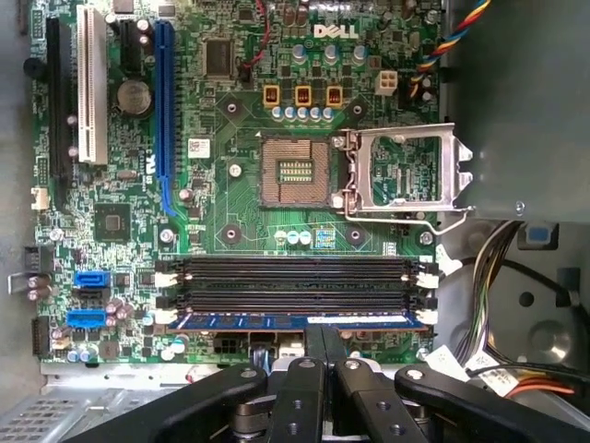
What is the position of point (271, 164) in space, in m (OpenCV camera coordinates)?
(-0.014, -0.036, 0.218)

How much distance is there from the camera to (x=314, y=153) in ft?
0.715

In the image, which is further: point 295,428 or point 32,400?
point 32,400

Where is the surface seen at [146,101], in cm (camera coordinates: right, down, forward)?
(-8.7, -7.2, 21.1)

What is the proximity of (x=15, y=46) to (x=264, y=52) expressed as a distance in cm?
14.5

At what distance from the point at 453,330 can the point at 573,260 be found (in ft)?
0.298

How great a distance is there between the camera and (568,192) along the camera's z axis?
12.8 centimetres

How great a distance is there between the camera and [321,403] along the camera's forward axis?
0.295ft

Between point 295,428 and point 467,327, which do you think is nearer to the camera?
point 295,428

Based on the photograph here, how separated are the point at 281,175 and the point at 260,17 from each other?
0.310 feet

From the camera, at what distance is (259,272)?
0.217 meters

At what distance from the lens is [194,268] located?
0.215 meters

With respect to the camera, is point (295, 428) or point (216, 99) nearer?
point (295, 428)

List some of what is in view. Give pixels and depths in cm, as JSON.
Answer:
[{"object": "ram", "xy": [296, 320], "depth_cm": 20.2}, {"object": "empty processor socket", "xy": [296, 173], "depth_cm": 21.9}]

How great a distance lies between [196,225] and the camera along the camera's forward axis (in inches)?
8.69

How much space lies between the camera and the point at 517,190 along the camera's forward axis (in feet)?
0.514

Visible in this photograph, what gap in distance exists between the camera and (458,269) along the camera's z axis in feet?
0.761

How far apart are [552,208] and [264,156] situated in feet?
0.479
